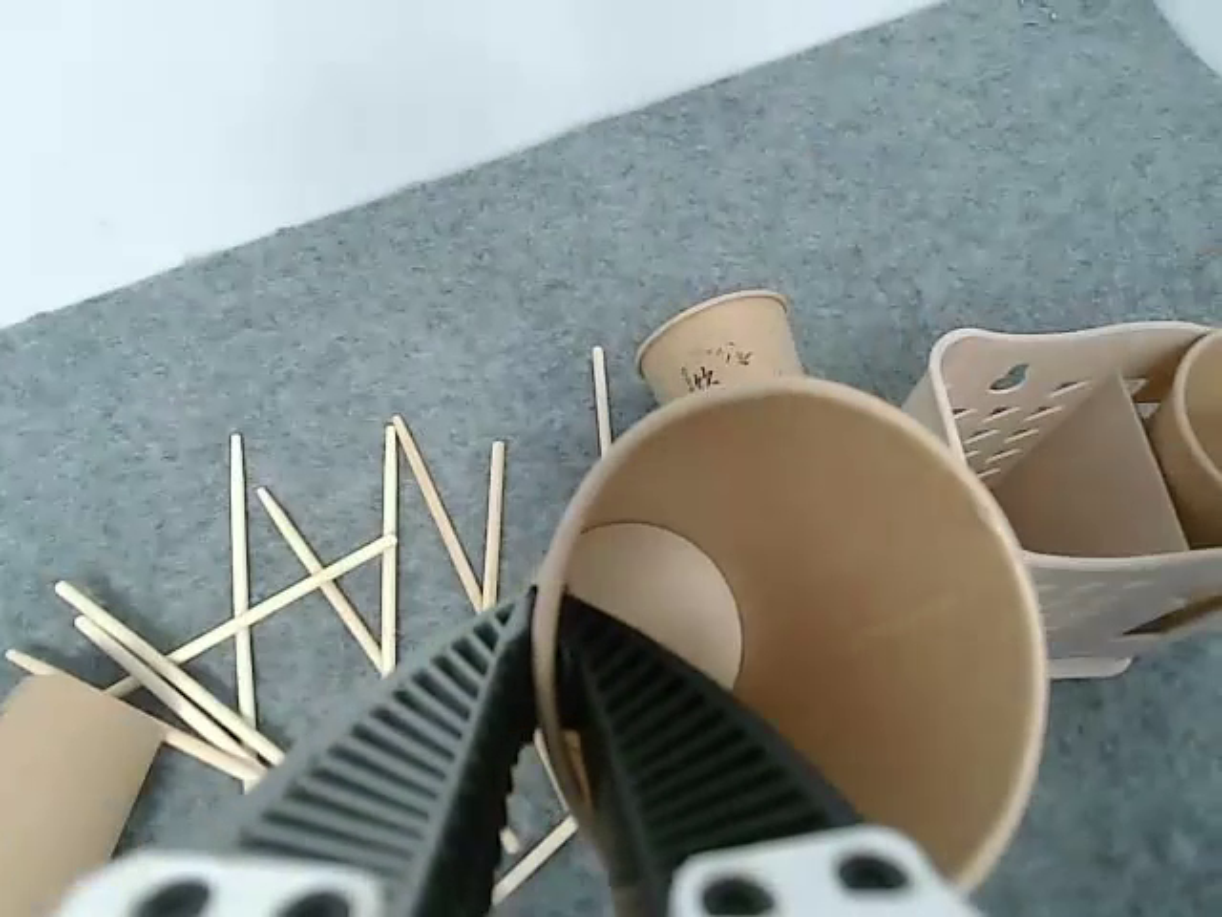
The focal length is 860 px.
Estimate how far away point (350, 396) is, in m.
0.415
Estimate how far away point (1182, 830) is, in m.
0.349
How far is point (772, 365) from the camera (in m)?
0.362
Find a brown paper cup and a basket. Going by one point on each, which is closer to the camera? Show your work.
Brown paper cup: pixel (850, 564), depth ≈ 15.1 cm
Basket: pixel (1041, 411), depth ≈ 29.7 cm
Comparison: 15.1 < 29.7
Closer: brown paper cup
